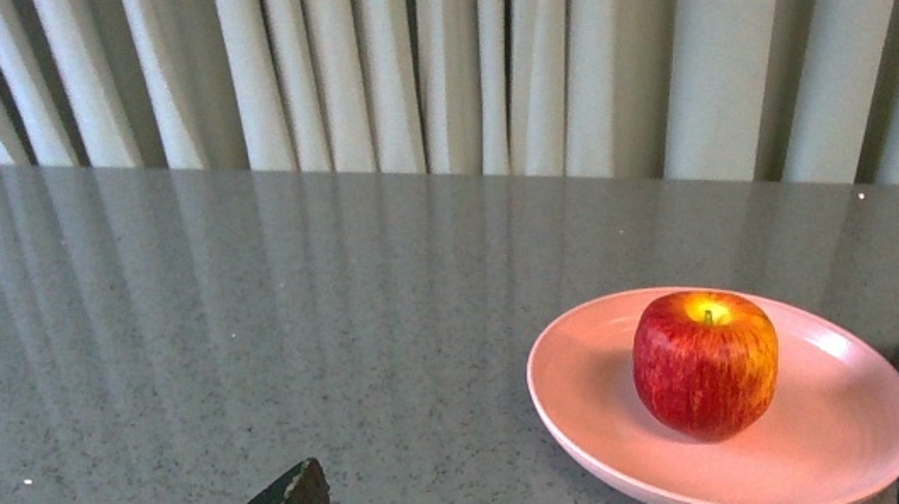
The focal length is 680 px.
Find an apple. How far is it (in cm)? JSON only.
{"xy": [704, 353], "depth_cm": 30.2}
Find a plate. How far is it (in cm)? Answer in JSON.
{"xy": [836, 433], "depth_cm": 34.3}
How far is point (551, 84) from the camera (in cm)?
67.7
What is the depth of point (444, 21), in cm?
64.4
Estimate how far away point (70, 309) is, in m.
0.457
